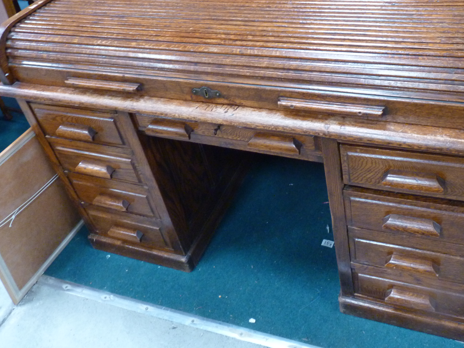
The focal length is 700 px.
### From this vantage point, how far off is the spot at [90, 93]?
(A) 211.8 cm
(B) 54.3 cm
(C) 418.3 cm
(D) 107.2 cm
(A) 211.8 cm

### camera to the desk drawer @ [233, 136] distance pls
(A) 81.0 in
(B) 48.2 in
(A) 81.0 in

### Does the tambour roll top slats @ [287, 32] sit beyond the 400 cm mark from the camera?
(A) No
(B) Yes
(A) No

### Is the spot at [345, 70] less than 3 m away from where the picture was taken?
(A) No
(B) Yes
(B) Yes

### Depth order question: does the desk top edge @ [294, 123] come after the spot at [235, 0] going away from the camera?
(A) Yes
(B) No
(B) No

